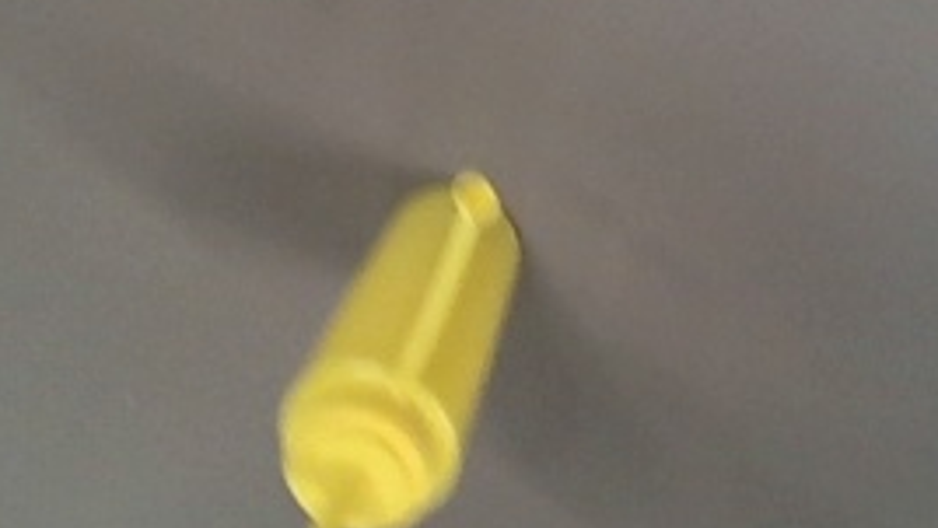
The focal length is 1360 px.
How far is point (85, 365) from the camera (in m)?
0.523
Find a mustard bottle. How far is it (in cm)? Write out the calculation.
Position in the image: (400, 372)
Edges: (318, 342), (482, 392)
Apparent size = sqrt((482 - 318)**2 + (392 - 342)**2) = 171 px
Physical size ~ 4.9 cm
Depth = focal length * physical size / apparent size = 1360 * 4.9 / 171 = 39.0 cm
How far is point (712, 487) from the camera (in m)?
0.508
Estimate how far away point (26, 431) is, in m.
0.535
